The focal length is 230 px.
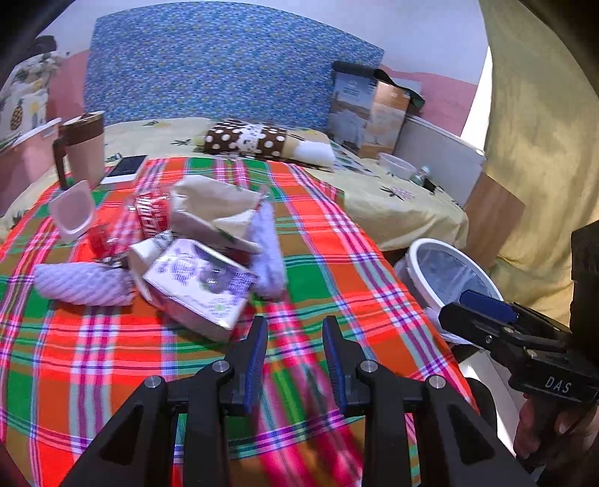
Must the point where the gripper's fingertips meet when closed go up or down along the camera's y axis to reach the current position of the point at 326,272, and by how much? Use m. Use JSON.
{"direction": "up", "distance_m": 0.025}

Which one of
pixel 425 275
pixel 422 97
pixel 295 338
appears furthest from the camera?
pixel 422 97

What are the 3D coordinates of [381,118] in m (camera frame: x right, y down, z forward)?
(0.476, -0.821, 1.061)

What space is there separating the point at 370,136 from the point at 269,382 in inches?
53.15

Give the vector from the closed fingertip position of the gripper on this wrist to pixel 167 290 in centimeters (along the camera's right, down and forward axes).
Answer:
(-8.6, -1.7, 0.5)

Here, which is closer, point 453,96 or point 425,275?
point 425,275

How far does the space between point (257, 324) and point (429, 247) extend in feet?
1.341

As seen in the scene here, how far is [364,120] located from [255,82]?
2.256 feet

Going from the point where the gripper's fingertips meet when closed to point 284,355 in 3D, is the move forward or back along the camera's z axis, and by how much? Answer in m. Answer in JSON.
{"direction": "forward", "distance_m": 0.036}

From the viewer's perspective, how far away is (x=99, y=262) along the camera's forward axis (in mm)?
142

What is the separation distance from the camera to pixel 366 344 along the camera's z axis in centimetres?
19.2

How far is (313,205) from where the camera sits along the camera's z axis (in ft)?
1.165

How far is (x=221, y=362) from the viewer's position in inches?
3.10

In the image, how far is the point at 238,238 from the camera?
184 mm

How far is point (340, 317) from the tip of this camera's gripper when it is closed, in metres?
0.089

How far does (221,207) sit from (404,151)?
1.458 metres

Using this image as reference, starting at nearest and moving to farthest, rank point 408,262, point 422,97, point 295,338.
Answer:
point 295,338 < point 408,262 < point 422,97

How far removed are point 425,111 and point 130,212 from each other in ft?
5.265

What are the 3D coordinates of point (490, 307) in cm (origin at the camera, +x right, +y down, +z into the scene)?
(16.9, 3.8, 14.7)

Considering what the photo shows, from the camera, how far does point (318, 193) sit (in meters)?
0.398

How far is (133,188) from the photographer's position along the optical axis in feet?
0.958

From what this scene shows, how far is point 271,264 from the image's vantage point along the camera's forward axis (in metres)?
0.198

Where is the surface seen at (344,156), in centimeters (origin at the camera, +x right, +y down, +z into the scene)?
(24.3, -55.7, 110.2)

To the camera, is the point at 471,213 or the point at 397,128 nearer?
the point at 471,213

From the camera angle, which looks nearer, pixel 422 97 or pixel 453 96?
pixel 453 96

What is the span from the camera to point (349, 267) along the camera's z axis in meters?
0.272

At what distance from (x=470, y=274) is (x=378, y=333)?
351mm
